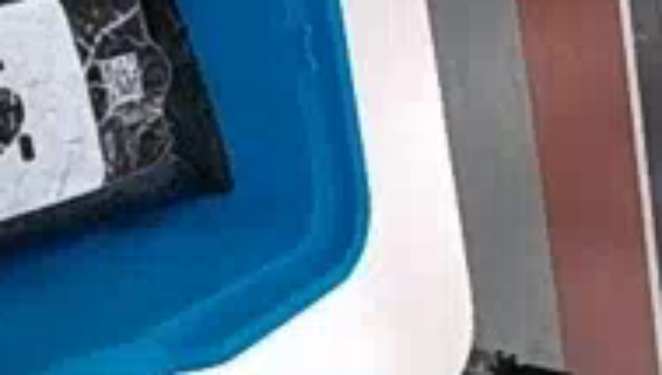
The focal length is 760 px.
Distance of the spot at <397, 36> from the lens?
The camera is 40 cm from the spot at <397, 36>.
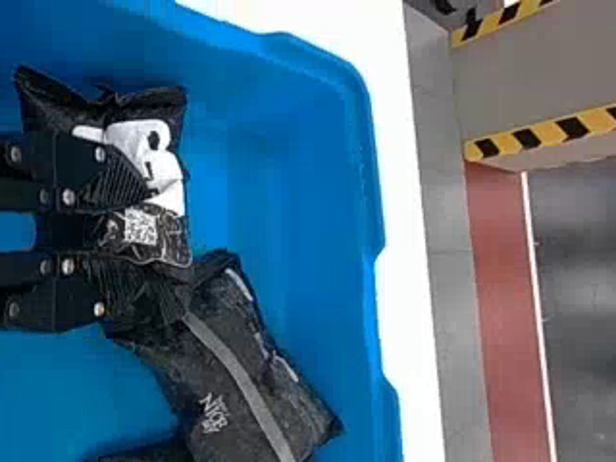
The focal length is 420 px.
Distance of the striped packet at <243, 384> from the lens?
The camera is 22 cm from the striped packet at <243, 384>.
